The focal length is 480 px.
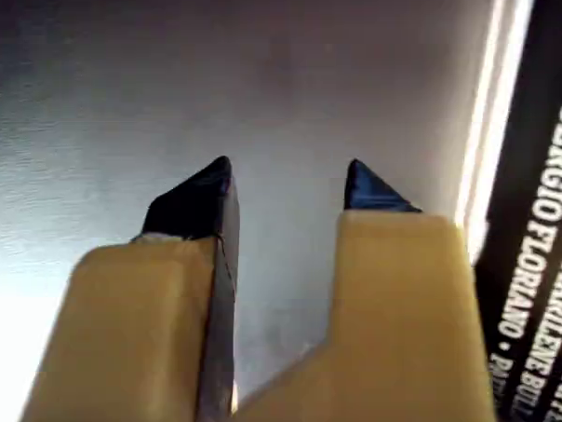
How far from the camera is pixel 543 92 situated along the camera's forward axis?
0.457m

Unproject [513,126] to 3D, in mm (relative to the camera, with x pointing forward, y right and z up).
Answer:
(490, 237, 87)

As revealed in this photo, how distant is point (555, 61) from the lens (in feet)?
1.433

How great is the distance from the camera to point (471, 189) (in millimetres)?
445

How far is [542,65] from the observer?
44.5cm

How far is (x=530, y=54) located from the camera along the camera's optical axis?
445mm

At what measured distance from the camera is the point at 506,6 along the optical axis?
359 millimetres

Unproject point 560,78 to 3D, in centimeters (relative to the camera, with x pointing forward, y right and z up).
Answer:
(44.2, 25.8, 12.2)

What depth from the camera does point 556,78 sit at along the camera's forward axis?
44.4cm

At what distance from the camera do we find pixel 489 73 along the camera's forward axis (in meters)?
0.386

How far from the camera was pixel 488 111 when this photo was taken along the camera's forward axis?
15.87 inches
